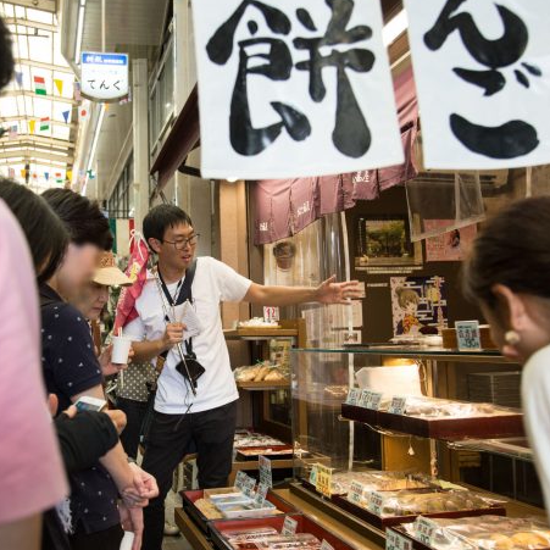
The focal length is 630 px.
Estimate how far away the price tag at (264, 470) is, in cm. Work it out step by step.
Edge pixels: (265, 456), (265, 488)
Physical span ~ 17.7 cm
Apparent span = 488 - 456 = 32 px
Depth = focal length * physical span / apparent span = 630 * 17.7 / 32 = 348.5 cm
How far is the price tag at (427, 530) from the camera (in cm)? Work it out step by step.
Edge pixels: (429, 518), (417, 541)
Physical span ~ 10.0 cm
Apparent span = sqrt((429 - 417)**2 + (541 - 518)**2) = 26 px
Depth = focal length * physical span / apparent span = 630 * 10.0 / 26 = 242.3 cm
